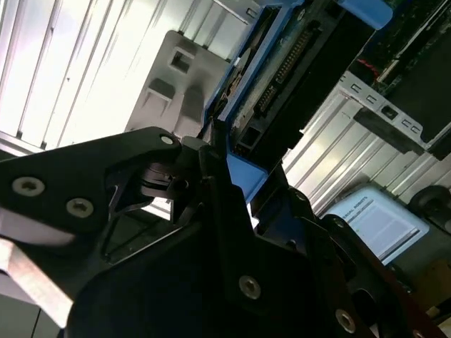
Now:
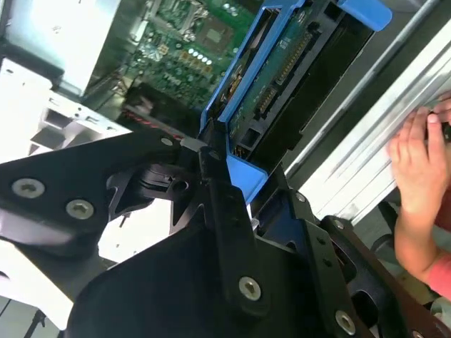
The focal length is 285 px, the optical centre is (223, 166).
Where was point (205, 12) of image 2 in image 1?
out of view
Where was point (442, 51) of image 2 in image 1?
out of view
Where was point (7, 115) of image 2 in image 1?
[117, 64]
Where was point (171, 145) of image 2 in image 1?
on the gripper
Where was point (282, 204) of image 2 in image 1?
on the gripper
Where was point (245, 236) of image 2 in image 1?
on the gripper
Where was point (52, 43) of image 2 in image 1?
out of view
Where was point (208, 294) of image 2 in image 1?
on the gripper
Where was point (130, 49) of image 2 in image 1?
out of view
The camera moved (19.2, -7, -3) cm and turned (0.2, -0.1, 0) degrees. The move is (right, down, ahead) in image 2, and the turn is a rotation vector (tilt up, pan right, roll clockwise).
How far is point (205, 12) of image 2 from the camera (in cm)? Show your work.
Match in image 1: out of view, so can't triangulate
Depth by eye ≈ 37.7 cm
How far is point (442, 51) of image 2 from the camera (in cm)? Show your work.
Match in image 1: out of view, so can't triangulate
Depth by eye ≈ 43.6 cm
